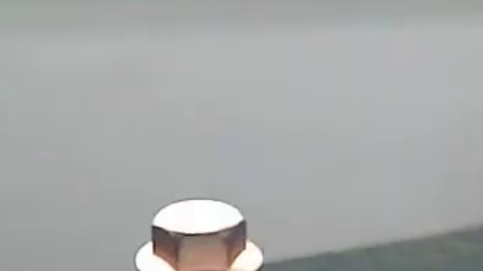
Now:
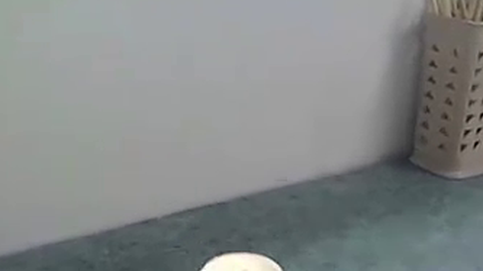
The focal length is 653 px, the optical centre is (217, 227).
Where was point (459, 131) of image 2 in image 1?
out of view
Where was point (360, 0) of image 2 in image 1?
out of view
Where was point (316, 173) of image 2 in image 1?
[438, 228]
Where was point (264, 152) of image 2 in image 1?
[383, 204]
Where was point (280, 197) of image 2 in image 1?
[397, 251]
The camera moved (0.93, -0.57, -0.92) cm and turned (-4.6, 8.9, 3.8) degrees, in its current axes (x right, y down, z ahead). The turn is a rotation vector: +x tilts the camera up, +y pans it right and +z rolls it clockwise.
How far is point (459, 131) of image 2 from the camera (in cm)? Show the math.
In image 1: out of view, so can't triangulate
Estimated depth: about 64.3 cm
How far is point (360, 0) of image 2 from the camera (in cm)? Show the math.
In image 1: out of view, so can't triangulate
Estimated depth: about 59.8 cm
